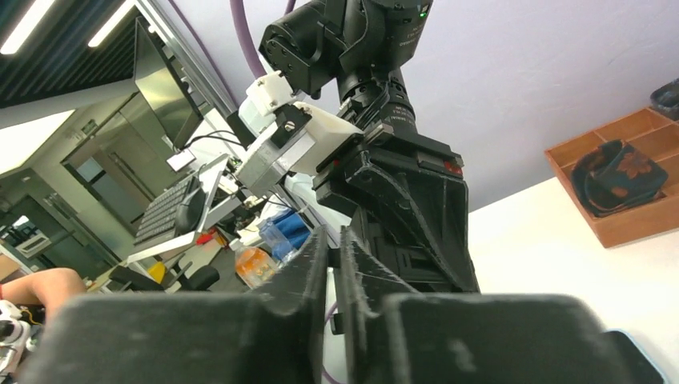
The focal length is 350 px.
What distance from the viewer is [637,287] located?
1.384ft

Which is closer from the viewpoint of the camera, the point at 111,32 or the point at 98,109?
the point at 111,32

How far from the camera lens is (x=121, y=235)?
4910mm

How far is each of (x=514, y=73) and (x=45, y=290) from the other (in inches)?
42.99

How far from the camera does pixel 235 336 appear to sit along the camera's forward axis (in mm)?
32

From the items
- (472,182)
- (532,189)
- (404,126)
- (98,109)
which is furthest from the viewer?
(98,109)

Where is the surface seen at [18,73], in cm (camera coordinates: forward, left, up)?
(313.5, 290.8, 109.5)

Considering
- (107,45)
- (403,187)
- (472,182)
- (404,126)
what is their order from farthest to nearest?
(107,45)
(472,182)
(404,126)
(403,187)

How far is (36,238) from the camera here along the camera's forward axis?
4.57 meters

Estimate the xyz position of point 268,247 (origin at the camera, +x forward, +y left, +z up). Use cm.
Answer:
(121.3, 24.2, -19.1)

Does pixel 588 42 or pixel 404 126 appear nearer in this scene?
pixel 404 126

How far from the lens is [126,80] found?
4.31 m

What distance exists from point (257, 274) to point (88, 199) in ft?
16.52

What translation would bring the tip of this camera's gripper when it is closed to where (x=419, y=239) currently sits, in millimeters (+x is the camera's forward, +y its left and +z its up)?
(89, -58, -15)

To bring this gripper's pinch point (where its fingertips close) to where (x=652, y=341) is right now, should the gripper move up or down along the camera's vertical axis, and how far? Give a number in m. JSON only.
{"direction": "down", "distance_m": 0.142}

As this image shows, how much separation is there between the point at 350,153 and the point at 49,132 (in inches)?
212.51

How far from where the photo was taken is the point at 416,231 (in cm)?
23.7

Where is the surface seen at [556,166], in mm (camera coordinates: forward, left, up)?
(628, -401, 48)

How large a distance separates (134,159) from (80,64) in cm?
137.5

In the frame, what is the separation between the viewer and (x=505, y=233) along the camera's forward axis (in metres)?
0.64

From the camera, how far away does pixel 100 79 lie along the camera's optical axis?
13.334 feet

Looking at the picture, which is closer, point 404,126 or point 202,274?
point 404,126

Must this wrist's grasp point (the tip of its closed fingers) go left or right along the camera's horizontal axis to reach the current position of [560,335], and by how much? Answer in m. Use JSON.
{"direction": "right", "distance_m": 0.022}

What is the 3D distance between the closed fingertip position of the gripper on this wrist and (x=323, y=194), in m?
0.10

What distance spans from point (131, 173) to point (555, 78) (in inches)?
202.51

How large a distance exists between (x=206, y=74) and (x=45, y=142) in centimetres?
512.1

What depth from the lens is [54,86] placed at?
3620 millimetres
